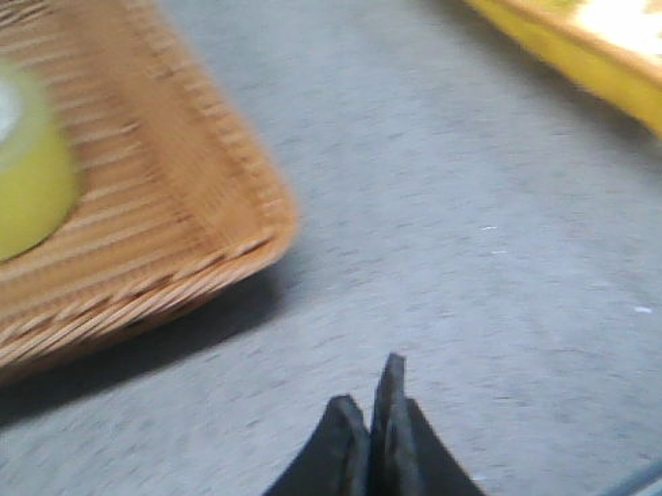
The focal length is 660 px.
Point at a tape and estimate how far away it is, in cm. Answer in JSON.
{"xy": [14, 189], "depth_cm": 30.7}
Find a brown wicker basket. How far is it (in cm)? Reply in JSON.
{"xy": [184, 210], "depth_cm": 35.5}
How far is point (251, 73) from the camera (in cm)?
45.8
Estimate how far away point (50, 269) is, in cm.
33.2
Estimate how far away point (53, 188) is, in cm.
32.9
